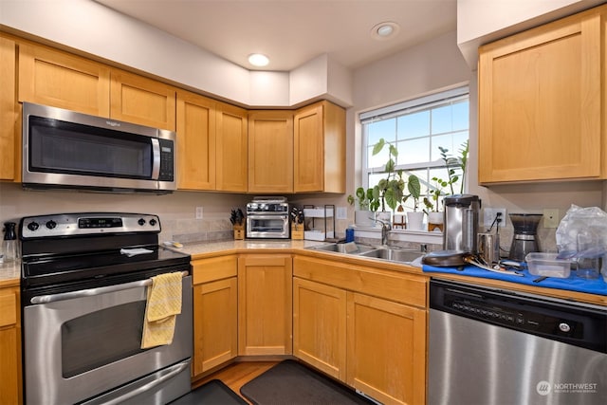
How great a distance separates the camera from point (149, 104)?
194 centimetres

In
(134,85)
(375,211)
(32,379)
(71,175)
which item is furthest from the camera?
(375,211)

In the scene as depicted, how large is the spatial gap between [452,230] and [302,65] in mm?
1792

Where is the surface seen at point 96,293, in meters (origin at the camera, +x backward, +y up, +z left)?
(-1.36, -0.45, 1.02)

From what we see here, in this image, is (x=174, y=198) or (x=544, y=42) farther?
(x=174, y=198)

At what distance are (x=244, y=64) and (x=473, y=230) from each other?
217 cm

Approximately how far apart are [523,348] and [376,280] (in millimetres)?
683

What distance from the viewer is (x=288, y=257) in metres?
2.07

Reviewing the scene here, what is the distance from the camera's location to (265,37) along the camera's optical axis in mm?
2023

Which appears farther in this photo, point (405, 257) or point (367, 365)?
point (405, 257)

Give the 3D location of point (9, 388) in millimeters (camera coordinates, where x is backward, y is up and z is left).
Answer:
(-1195, -805, 1275)

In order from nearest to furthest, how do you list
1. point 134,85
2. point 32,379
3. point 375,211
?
point 32,379 < point 134,85 < point 375,211

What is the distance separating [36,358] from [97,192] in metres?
1.05

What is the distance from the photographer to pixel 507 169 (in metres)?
1.43

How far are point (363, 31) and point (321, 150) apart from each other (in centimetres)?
90

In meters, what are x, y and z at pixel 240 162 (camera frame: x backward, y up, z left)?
(-2.48, 0.36, 0.57)

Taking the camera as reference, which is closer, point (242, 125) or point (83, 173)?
point (83, 173)

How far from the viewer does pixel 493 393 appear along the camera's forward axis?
1.20 metres

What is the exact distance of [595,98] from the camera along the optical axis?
1212 mm

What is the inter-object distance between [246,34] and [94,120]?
3.80ft

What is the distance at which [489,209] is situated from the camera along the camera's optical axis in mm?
1716

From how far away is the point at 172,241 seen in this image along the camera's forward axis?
7.53ft

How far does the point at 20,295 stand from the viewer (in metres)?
1.22
